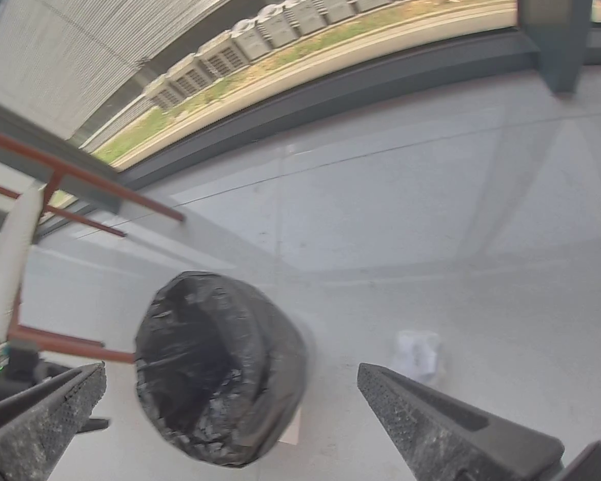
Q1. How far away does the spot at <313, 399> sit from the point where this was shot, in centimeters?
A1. 44.7 cm

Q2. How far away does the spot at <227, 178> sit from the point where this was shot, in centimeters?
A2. 71.5 cm

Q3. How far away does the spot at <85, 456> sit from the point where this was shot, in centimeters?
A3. 58.4 cm

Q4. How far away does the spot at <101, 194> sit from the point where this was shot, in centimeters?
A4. 85.7 cm

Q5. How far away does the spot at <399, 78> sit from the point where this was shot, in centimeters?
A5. 51.9 cm

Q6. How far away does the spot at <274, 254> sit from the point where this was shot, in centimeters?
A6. 57.8 cm

